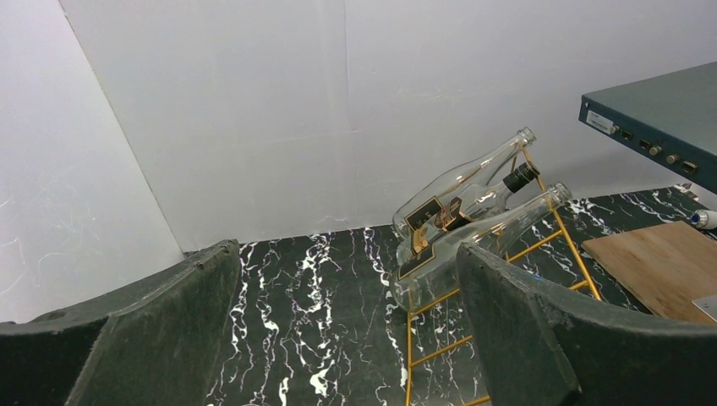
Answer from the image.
How far from pixel (494, 229) is pixel (380, 237)? Give it in millimetres.

314 millimetres.

Tell me how much more distant pixel (546, 74) is than pixel (494, 229). Give it in millimetres.

167 millimetres.

Could you estimate how far pixel (95, 346) is from the camera? Give it in millimetres.

67 millimetres.

How far does pixel (380, 237) lie from the point of view of this shot? Give it in millimetres.

793 millimetres.

Tell me how far into the scene pixel (294, 40) sits, measured from the camera. Give it in millimetres.

605 millimetres.

Let me check the distance from pixel (57, 239) to pixel (294, 40). Give it in millimetres.

455 millimetres.

